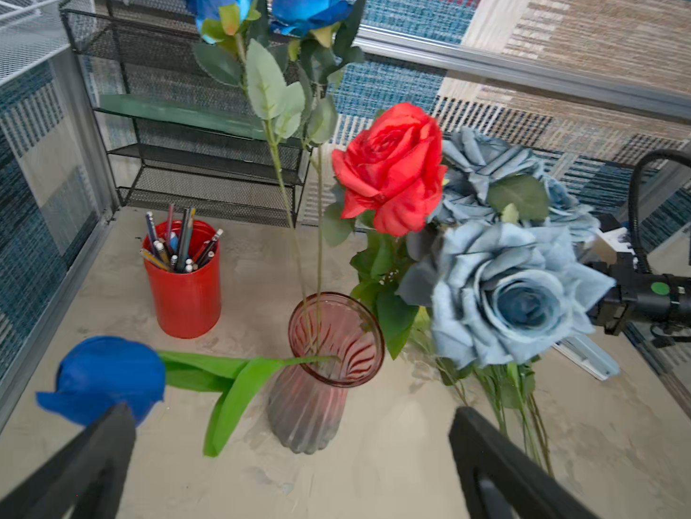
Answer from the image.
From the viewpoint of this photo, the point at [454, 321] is 20 cm away.
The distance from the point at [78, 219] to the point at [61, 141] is 14 cm.
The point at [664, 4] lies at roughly 55 cm from the camera.
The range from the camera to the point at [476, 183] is 27 cm.
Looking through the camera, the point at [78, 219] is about 55 cm away.
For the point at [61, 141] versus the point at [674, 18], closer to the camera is the point at [61, 141].
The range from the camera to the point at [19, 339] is 44 cm.
